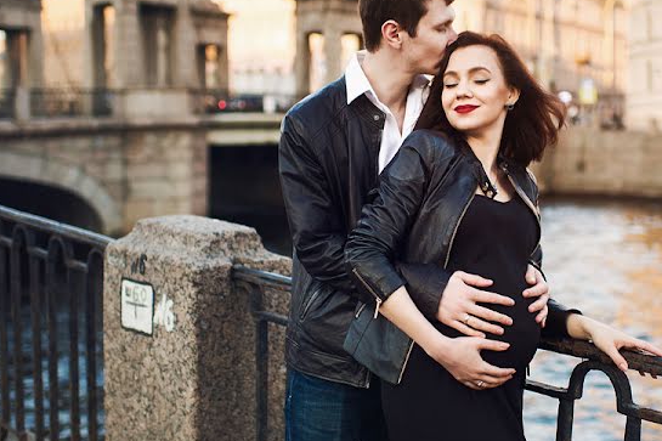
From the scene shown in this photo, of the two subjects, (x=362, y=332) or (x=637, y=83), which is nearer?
(x=362, y=332)

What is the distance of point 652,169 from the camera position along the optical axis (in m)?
39.1

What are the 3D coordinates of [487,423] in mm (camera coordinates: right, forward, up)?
(358, 2198, -463)

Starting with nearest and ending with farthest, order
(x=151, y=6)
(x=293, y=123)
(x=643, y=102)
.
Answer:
(x=293, y=123)
(x=151, y=6)
(x=643, y=102)

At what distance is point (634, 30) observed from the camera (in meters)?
52.6

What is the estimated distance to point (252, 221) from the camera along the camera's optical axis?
3308 centimetres

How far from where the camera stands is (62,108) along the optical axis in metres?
24.0

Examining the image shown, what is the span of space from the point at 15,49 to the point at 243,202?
12.6 metres

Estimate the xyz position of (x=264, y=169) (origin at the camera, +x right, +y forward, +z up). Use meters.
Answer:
(-2.63, 38.54, 2.03)

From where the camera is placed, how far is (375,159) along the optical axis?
2.60 metres

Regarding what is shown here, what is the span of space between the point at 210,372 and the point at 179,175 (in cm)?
2201

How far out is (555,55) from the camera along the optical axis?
70914 millimetres

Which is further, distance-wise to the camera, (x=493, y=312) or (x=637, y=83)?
(x=637, y=83)

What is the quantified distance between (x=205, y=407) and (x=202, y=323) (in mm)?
279

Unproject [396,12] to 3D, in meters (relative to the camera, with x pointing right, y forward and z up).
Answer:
(0.17, 2.51, 0.54)

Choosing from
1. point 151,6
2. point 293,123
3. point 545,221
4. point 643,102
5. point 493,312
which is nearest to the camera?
point 493,312

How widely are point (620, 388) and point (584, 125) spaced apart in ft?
140

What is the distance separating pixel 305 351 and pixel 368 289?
0.41 metres

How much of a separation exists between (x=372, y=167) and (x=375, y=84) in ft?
0.75

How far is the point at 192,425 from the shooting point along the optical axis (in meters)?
3.14

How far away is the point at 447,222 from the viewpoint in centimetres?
223

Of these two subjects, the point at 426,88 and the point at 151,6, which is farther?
the point at 151,6

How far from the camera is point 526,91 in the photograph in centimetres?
243
